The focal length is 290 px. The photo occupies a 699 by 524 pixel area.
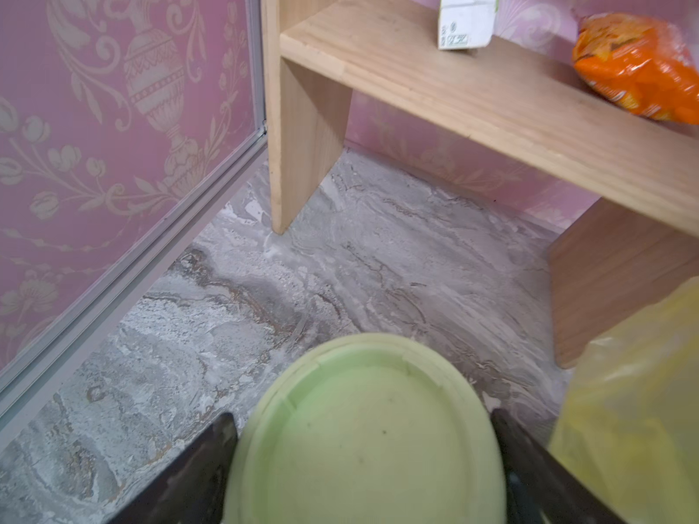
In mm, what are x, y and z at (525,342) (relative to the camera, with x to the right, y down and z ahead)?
(221, 94, 359)

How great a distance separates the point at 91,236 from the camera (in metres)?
0.334

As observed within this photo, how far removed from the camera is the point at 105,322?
297mm

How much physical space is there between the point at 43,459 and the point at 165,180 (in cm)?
29.4

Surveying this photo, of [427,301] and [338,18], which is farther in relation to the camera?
[427,301]

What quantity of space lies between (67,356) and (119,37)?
28.0 cm

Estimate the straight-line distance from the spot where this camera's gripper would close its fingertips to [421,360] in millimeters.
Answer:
27

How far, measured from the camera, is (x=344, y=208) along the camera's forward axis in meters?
0.432

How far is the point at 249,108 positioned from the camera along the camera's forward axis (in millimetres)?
518

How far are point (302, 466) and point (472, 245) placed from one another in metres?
0.409

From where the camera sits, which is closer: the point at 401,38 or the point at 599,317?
the point at 401,38

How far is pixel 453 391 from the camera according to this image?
0.090m

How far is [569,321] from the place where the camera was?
35.5 centimetres

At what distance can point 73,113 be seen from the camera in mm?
272

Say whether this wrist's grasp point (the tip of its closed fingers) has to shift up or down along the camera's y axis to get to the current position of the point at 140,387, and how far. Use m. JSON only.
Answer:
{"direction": "down", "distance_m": 0.054}

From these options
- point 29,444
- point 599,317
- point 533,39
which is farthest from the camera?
point 533,39

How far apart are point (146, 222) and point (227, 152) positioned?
17.7 cm

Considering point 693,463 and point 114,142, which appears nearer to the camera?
point 693,463

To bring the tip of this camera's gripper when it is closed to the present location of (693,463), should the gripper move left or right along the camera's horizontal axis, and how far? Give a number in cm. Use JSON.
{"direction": "right", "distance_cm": 10.5}

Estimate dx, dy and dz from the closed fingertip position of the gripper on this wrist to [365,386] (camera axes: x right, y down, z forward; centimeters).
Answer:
(0.1, -1.0, 0.3)

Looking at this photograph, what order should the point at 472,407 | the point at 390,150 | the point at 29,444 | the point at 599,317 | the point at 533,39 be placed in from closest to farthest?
the point at 472,407 < the point at 29,444 < the point at 599,317 < the point at 533,39 < the point at 390,150

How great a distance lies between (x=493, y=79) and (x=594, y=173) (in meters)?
0.111

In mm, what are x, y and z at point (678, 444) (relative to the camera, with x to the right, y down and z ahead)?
(111, 58, 94)

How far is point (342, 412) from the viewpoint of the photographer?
96 millimetres

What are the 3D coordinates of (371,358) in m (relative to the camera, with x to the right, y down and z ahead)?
(0.008, 0.031, 0.102)

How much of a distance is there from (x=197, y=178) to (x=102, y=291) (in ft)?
0.636

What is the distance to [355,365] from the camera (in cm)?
10.3
